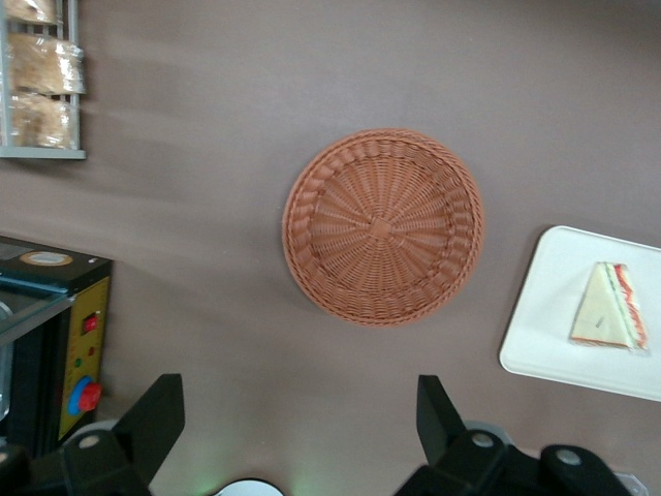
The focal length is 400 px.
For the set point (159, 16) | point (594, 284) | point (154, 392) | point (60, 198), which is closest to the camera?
point (154, 392)

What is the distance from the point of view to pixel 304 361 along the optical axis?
0.685m

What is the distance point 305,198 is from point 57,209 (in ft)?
1.258

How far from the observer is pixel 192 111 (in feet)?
1.924

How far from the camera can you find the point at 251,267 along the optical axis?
64.4 centimetres

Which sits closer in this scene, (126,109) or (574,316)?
(126,109)

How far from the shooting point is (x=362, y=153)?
0.582 metres

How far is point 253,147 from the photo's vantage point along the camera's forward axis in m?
0.601

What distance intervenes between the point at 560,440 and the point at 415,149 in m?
0.608

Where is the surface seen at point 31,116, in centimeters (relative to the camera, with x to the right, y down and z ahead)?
(-40.6, -18.4, 53.6)

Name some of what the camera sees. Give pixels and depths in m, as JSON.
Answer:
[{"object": "tray", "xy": [559, 330], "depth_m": 0.688}, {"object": "sandwich", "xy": [609, 321], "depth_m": 0.616}, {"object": "basket", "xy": [383, 224], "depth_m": 0.620}]

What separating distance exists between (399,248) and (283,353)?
0.867 feet

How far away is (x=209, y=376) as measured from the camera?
685mm

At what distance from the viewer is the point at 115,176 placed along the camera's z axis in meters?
0.603

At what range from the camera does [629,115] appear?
611 mm

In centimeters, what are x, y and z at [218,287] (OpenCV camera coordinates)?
(-18.6, 5.6, 64.9)

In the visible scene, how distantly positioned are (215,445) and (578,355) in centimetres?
66.6

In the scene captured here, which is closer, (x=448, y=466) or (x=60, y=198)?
(x=448, y=466)
